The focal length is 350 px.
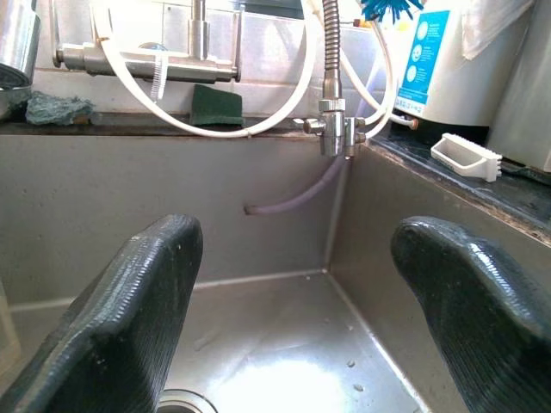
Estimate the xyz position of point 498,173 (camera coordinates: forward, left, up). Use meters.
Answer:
(0.310, -0.198, 0.029)

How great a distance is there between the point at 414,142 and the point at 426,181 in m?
0.102

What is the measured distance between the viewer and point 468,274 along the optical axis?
0.230ft

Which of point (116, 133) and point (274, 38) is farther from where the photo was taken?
point (274, 38)

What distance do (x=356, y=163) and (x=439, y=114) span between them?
10.9 cm

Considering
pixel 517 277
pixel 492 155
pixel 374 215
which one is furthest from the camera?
pixel 374 215

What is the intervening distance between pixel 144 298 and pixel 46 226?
0.384m

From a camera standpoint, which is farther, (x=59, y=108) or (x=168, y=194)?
(x=168, y=194)

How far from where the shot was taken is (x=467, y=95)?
383 millimetres

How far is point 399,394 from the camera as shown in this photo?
362mm

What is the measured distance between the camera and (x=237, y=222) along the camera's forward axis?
1.467 feet

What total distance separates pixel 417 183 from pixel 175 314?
12.27 inches

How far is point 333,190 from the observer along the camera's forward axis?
18.61 inches

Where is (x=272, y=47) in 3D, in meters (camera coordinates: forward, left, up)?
(0.425, 0.008, 0.195)

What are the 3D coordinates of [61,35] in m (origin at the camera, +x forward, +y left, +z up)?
(0.336, 0.213, 0.166)

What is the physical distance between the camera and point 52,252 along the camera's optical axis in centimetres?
38.6

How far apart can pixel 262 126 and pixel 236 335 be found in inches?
9.83

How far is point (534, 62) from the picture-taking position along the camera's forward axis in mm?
325

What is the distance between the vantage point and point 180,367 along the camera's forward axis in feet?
1.215

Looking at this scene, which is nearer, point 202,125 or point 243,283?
point 202,125

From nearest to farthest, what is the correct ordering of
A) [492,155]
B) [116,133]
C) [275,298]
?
[492,155], [116,133], [275,298]

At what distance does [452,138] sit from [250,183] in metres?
0.230

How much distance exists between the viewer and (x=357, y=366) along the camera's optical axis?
391mm
